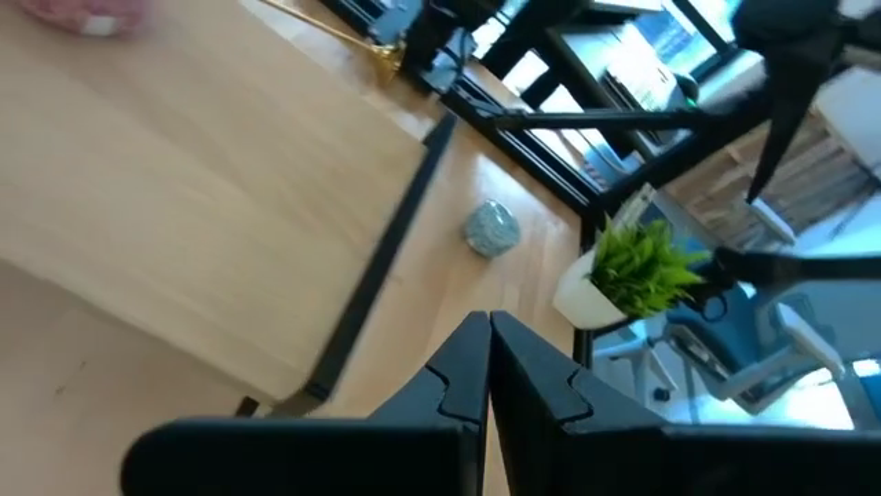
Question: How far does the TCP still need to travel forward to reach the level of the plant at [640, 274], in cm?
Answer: about 34.2 cm

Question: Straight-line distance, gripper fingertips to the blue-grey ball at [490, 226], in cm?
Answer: about 39.0 cm

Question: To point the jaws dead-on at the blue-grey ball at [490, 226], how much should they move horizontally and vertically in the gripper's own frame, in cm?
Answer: right: 3.9 cm and down: 8.7 cm

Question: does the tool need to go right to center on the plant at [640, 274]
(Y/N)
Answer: Y

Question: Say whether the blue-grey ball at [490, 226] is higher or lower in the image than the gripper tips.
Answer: higher

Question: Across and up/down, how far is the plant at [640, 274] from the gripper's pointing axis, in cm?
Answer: right: 19.8 cm and down: 12.9 cm

